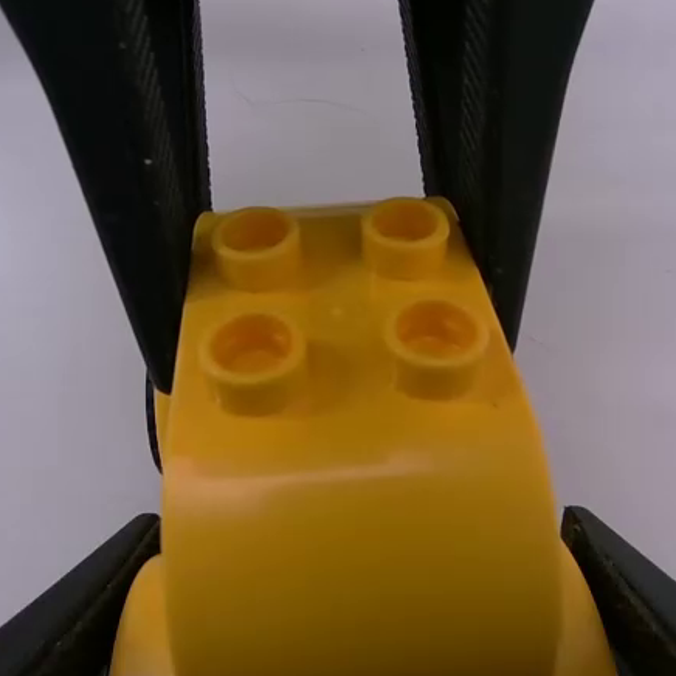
**sideways + vertical offset from gripper axis to the yellow block at <360, 538>
A: 0 mm left; 29 mm up B: 0 mm left; 29 mm down**
A: 0 mm left; 29 mm up

